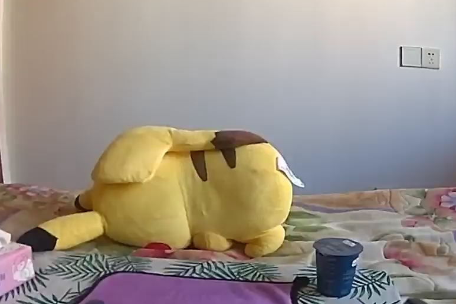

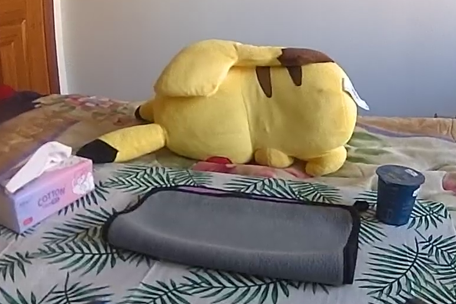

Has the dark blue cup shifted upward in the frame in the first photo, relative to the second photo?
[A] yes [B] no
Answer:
[B]
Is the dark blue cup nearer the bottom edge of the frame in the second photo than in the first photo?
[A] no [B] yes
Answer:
[A]
